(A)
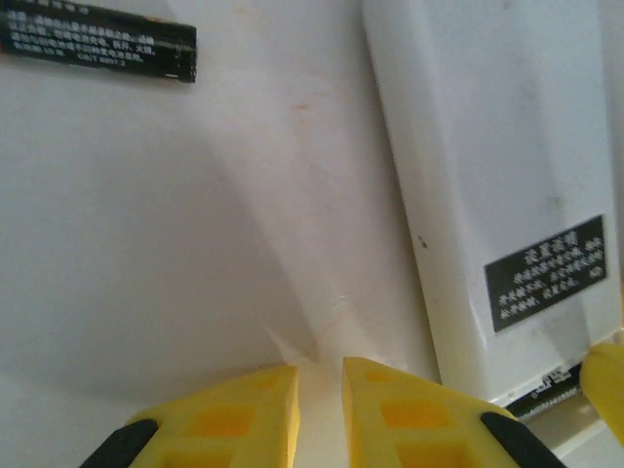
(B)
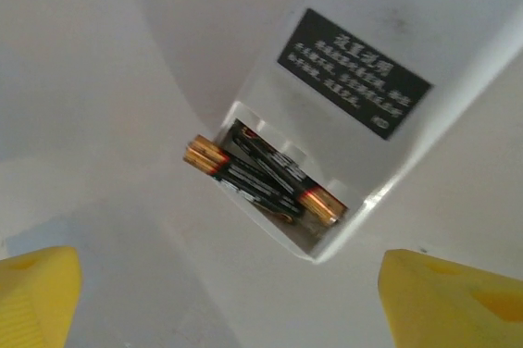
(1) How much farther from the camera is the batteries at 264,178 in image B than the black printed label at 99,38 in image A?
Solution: 5.2 centimetres
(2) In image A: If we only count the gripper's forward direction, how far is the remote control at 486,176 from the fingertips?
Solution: 0.9 centimetres
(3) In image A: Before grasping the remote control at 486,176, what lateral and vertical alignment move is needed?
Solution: right: 3.5 centimetres, then up: 4.8 centimetres
